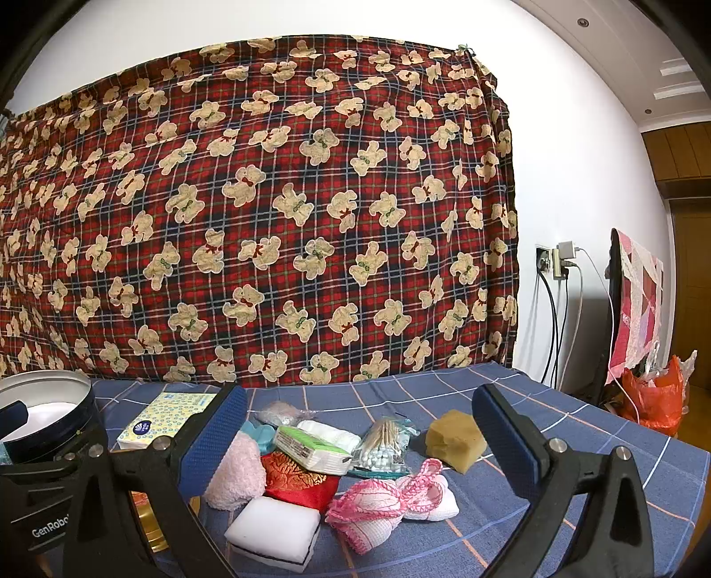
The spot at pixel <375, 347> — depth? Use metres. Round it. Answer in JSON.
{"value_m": 0.54}
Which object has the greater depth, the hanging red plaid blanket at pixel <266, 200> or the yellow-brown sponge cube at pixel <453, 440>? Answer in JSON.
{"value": "hanging red plaid blanket"}
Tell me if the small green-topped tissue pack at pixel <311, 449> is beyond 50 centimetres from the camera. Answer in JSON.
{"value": false}
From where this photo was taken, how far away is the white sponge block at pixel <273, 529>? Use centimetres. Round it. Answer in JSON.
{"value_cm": 14}
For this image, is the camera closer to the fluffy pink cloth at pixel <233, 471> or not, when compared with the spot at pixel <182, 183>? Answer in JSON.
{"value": true}
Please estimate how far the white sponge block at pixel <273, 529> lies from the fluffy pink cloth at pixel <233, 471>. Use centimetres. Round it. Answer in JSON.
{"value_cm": 6}
